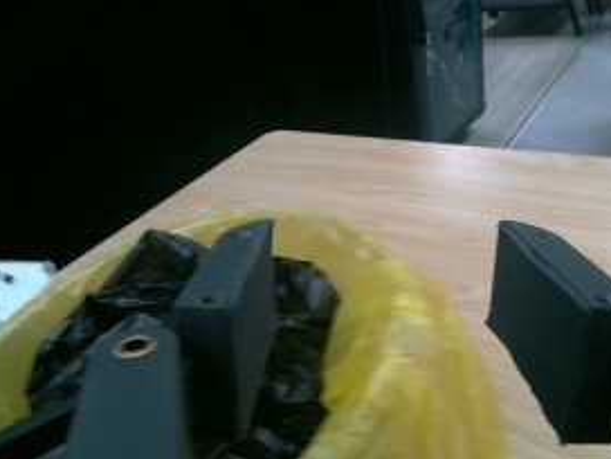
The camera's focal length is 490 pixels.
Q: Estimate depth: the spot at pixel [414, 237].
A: Somewhere near 45.7 cm.
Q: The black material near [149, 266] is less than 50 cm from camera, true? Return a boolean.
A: True
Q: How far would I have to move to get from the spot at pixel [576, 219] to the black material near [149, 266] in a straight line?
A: Just about 37.2 cm.
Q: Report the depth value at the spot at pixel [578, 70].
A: Around 225.9 cm.
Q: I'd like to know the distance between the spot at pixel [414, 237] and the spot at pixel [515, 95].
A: Just about 203.3 cm.
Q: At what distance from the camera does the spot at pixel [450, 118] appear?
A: Its depth is about 181.0 cm.
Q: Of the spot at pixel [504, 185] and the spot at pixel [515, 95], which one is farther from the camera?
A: The spot at pixel [515, 95].
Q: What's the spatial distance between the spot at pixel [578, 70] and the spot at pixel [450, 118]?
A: I get 96.3 cm.
